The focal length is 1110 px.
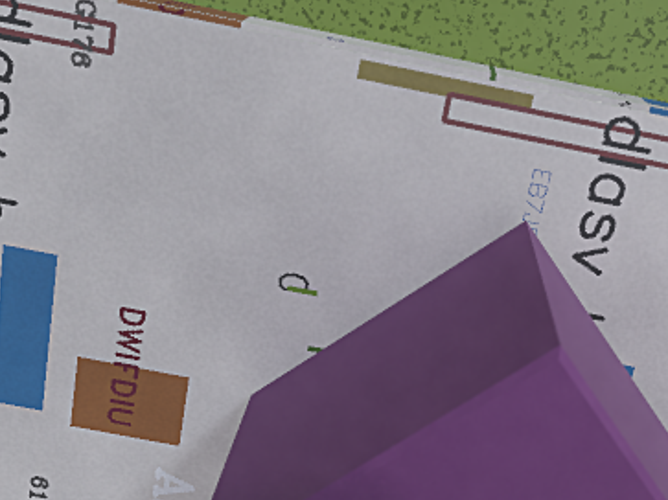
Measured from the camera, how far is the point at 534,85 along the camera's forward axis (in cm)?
18.0

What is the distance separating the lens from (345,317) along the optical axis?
7.63 inches

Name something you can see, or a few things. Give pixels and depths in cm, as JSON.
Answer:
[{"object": "cube", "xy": [488, 497], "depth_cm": 13.7}, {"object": "book", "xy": [300, 206], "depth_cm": 18.9}]

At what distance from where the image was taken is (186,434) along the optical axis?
0.20 meters

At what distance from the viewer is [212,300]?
19.5cm

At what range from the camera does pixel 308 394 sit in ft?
0.58

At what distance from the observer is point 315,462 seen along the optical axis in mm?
150

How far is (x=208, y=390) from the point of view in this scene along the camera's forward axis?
200 millimetres
